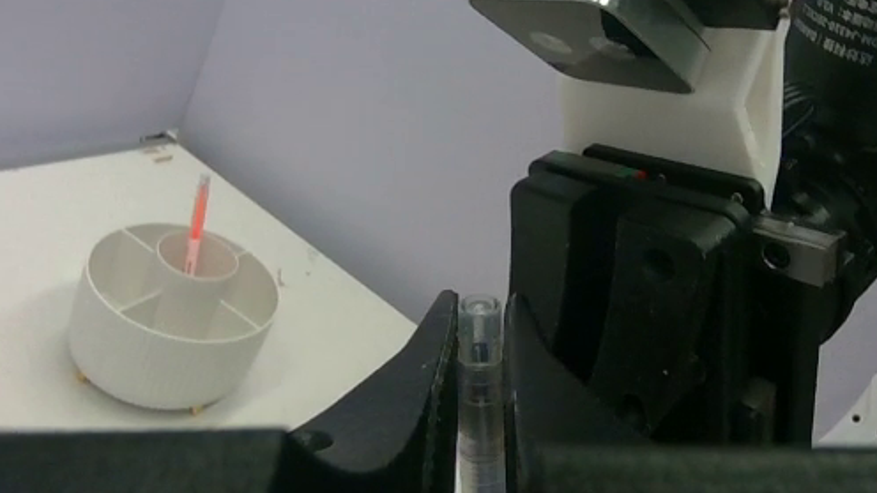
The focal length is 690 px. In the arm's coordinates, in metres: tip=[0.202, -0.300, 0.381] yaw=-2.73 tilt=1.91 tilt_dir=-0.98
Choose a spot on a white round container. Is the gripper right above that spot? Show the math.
White round container: at (163, 338)
Spot straight below the gripper: (480, 346)
Offset right in the image: about -0.120 m
Offset up in the image: about 0.287 m
Image right, in the arm's axes = (cos(yaw), sin(yaw)) = (cos(-2.73), sin(-2.73)) = (-0.916, -0.400)
Image up, in the arm's axes = (-sin(yaw), cos(yaw)) = (0.400, -0.916)
Move = offset right * image right + offset up * image up = -0.120 * (-0.916, -0.400) + 0.287 * (0.400, -0.916) = (0.225, -0.215) m
Target = tip + move = (0.202, -0.300) + (0.225, -0.215) = (0.427, -0.515) m
Length of the move = sqrt(0.225^2 + (-0.215)^2) = 0.311 m
Lined up (within 0.02 m)? 0.311 >= 0.02, so no
